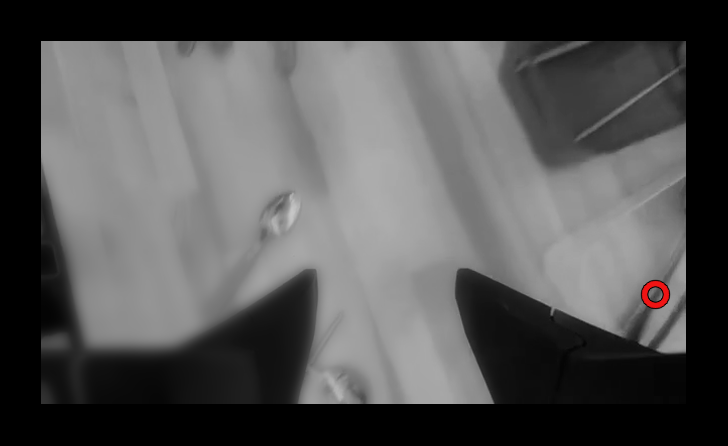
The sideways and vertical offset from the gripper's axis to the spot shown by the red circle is 25.1 cm right and 10.3 cm down.
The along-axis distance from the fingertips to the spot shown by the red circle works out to 15.0 cm.
